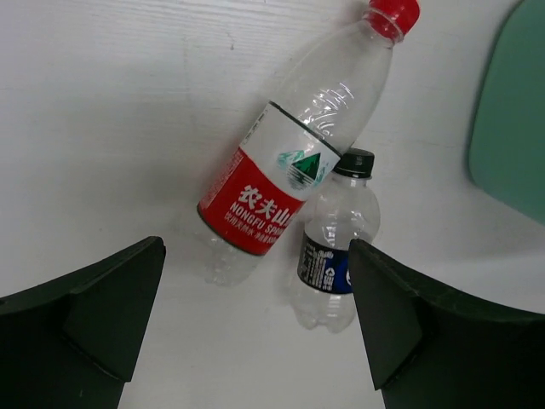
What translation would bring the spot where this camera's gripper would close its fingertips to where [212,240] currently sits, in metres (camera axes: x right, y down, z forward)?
(-0.031, 0.006, 0.077)

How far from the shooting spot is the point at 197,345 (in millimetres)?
333

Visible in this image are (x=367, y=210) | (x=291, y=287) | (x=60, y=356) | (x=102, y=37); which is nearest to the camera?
(x=60, y=356)

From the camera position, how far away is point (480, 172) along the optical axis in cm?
29.1

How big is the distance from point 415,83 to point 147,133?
213mm

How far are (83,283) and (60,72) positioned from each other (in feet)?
0.587

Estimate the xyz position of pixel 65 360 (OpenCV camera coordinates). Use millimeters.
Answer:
(-49, 37, 80)

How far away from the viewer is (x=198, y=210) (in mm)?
232

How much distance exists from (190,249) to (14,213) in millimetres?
130

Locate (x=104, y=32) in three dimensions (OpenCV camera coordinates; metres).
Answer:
(-0.101, -0.110, 0.207)

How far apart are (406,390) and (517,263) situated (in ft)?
1.320

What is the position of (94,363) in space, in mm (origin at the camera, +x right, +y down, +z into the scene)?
(-49, 44, 93)

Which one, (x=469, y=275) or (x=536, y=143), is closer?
(x=536, y=143)

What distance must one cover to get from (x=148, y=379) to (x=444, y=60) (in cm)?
40.0

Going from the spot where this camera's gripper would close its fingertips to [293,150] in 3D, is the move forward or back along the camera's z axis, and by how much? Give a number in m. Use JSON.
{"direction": "forward", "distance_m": 0.056}

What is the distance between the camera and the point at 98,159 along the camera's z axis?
23.8cm

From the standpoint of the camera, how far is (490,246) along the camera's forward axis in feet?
1.213

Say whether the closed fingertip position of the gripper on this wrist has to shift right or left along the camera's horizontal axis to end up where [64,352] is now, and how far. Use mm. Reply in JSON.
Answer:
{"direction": "left", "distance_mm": 43}

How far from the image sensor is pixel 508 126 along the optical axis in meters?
0.258

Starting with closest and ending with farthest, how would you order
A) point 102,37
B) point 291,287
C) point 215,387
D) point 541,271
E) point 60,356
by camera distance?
1. point 60,356
2. point 102,37
3. point 291,287
4. point 215,387
5. point 541,271

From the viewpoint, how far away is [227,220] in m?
0.219

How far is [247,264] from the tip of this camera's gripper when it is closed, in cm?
9.1

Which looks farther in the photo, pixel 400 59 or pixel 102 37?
pixel 400 59

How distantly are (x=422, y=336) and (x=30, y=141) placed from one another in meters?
0.256

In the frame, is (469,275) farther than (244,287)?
Yes

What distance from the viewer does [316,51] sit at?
0.710 feet

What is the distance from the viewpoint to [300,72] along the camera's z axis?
214 mm
